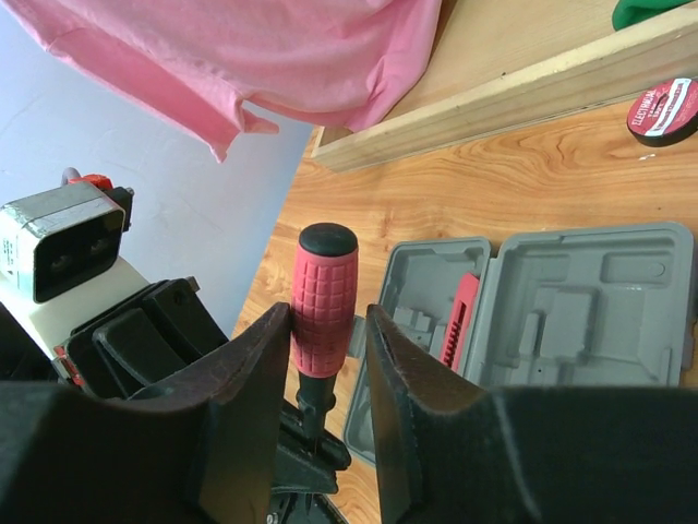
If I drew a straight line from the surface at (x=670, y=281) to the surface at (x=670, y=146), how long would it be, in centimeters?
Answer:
Around 10.2 centimeters, point to point.
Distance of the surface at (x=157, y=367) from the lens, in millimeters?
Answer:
185 millimeters, roughly.
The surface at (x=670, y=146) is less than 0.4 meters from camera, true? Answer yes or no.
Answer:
Yes
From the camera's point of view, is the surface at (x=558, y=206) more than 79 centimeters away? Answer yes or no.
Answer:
No
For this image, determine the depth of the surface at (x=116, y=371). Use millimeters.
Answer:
Maybe 182 millimeters.
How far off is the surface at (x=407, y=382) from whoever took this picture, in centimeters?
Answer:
Somewhere near 8.0 centimeters.
